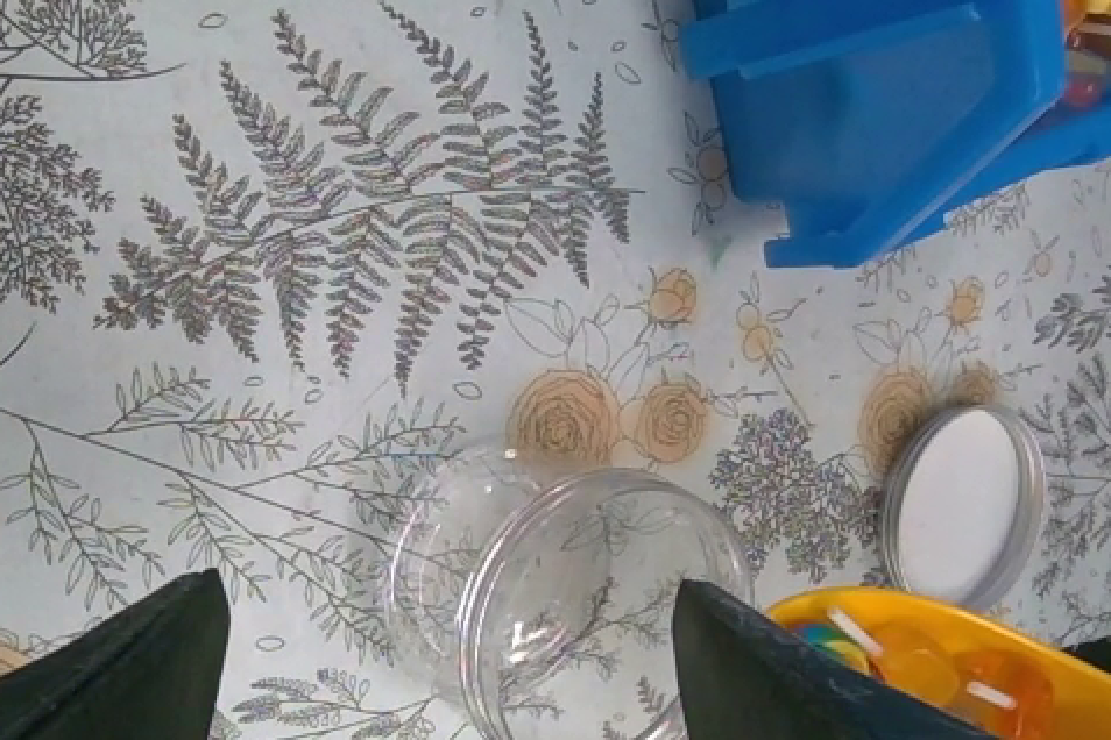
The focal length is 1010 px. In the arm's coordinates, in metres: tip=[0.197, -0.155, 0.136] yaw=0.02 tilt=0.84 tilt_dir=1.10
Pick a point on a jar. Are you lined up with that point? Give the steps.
Jar: at (546, 552)
Going straight down, the gripper lands at: (224, 481)
Offset right in the picture ≈ 0.097 m
Offset up in the picture ≈ -0.029 m
Picture right, in the arm's axes = (cos(yaw), sin(yaw)) = (cos(0.02), sin(0.02)) = (1.000, 0.020)
Picture up, in the arm's axes = (-sin(yaw), cos(yaw)) = (-0.020, 1.000)
Move = offset right × picture right + offset up × picture up = 0.097 × (1.000, 0.020) + (-0.029) × (-0.020, 1.000) = (0.098, -0.027) m
Goal = tip + move = (0.197, -0.155) + (0.098, -0.027) = (0.295, -0.182) m
Length of the move = √(0.098² + (-0.027)²) = 0.102 m
Lined up (within 0.02 m)? 0.102 ≥ 0.02, so no
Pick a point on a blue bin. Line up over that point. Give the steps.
Blue bin: at (876, 45)
Going straight down, the gripper lands at: (224, 481)
Offset right in the picture ≈ 0.138 m
Offset up in the picture ≈ 0.106 m
Picture right, in the arm's axes = (cos(yaw), sin(yaw)) = (cos(0.02), sin(0.02)) = (1.000, 0.020)
Picture up, in the arm's axes = (-sin(yaw), cos(yaw)) = (-0.020, 1.000)
Move = offset right × picture right + offset up × picture up = 0.138 × (1.000, 0.020) + 0.106 × (-0.020, 1.000) = (0.136, 0.109) m
Goal = tip + move = (0.197, -0.155) + (0.136, 0.109) = (0.333, -0.046) m
Length of the move = √(0.136² + 0.109²) = 0.174 m
Lined up before moving (within 0.02 m)? 0.174 ≥ 0.02, so no
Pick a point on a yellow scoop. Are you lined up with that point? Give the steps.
Yellow scoop: at (1032, 692)
Going straight down, the gripper lands at: (224, 481)
Offset right in the picture ≈ 0.145 m
Offset up in the picture ≈ -0.040 m
Picture right, in the arm's axes = (cos(yaw), sin(yaw)) = (cos(0.02), sin(0.02)) = (1.000, 0.020)
Picture up, in the arm's axes = (-sin(yaw), cos(yaw)) = (-0.020, 1.000)
Move = offset right × picture right + offset up × picture up = 0.145 × (1.000, 0.020) + (-0.040) × (-0.020, 1.000) = (0.146, -0.037) m
Goal = tip + move = (0.197, -0.155) + (0.146, -0.037) = (0.343, -0.192) m
Length of the move = √(0.146² + (-0.037)²) = 0.151 m
Lined up (within 0.02 m)? 0.151 ≥ 0.02, so no
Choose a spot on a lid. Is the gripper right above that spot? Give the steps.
Lid: at (965, 482)
Going straight down, the gripper lands at: (224, 481)
Offset right in the picture ≈ 0.291 m
Offset up in the picture ≈ -0.022 m
Picture right, in the arm's axes = (cos(yaw), sin(yaw)) = (cos(0.02), sin(0.02)) = (1.000, 0.020)
Picture up, in the arm's axes = (-sin(yaw), cos(yaw)) = (-0.020, 1.000)
Move = offset right × picture right + offset up × picture up = 0.291 × (1.000, 0.020) + (-0.022) × (-0.020, 1.000) = (0.291, -0.016) m
Goal = tip + move = (0.197, -0.155) + (0.291, -0.016) = (0.488, -0.171) m
Length of the move = √(0.291² + (-0.016)²) = 0.291 m
Lined up (within 0.02 m)? 0.291 ≥ 0.02, so no
